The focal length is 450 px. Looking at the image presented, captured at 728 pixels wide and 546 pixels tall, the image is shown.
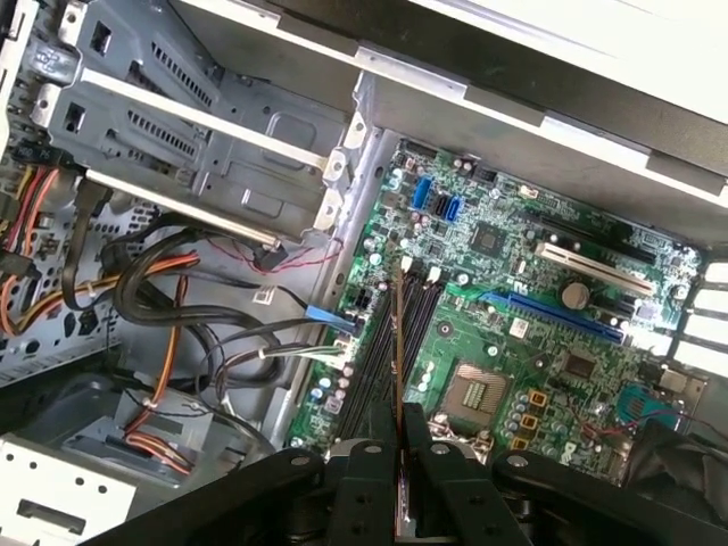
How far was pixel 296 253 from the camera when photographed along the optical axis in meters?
0.330

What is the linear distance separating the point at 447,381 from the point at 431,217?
0.121 m

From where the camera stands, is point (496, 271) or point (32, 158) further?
point (496, 271)

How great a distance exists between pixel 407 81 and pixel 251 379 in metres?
0.253

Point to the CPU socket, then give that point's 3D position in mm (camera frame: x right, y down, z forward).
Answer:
(478, 393), at (84, 85, 333)

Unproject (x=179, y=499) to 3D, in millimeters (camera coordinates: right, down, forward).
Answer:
(-36, 43, 87)

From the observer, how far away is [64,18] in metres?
0.178

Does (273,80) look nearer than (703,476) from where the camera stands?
No

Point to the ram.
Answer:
(398,342)

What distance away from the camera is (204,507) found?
84 mm

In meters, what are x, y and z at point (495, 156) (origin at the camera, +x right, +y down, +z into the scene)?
(0.086, -0.080, 0.295)

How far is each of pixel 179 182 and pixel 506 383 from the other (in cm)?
27.7

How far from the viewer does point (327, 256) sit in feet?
1.098

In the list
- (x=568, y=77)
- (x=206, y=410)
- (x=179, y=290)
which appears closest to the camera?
(x=568, y=77)

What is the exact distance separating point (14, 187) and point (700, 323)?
1.356 ft

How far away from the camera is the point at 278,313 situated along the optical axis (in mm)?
332

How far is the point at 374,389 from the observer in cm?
32.6

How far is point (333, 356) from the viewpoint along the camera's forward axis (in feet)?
0.986

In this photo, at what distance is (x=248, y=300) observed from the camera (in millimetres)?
332
